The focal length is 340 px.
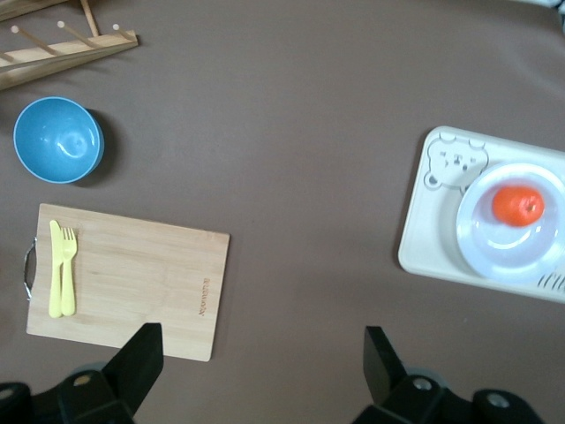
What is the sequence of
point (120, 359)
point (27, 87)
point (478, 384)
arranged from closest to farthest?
point (120, 359), point (27, 87), point (478, 384)

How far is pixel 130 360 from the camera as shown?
12.0 centimetres

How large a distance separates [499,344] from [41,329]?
848mm

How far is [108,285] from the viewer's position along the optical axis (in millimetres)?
604

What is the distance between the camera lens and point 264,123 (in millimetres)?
599

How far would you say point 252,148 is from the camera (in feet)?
1.976

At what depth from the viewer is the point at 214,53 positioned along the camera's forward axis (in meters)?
0.585

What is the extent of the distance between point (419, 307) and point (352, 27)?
518 millimetres

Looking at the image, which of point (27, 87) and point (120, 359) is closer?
point (120, 359)

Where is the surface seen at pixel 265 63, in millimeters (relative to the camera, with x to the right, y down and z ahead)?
(-35, -264, 590)

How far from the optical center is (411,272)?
2.065ft

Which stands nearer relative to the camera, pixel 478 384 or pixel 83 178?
pixel 83 178

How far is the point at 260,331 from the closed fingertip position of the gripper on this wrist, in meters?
0.493

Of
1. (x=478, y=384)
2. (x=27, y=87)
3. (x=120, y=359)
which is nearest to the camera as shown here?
(x=120, y=359)

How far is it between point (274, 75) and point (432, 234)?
1.316 feet

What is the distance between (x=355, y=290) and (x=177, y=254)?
12.94 inches

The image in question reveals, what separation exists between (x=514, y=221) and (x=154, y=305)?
2.118 ft

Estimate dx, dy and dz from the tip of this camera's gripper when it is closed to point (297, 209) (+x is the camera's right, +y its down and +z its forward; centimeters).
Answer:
(3.1, -7.3, 45.0)

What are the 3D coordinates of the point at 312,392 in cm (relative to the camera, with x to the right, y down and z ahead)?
(5.1, 33.6, 64.7)

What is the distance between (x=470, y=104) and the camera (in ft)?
1.999

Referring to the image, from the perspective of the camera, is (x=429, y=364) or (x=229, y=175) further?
(x=429, y=364)

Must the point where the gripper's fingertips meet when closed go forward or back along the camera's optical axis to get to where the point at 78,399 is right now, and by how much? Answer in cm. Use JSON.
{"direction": "back", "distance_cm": 6.7}

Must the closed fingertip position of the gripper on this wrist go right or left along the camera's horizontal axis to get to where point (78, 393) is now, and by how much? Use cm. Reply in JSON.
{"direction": "left", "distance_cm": 5.1}

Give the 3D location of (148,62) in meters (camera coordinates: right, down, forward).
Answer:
(-0.234, -0.263, 0.582)

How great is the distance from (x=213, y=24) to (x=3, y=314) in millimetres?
635

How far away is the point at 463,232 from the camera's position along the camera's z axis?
62.4 cm

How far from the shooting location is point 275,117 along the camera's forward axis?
599 millimetres
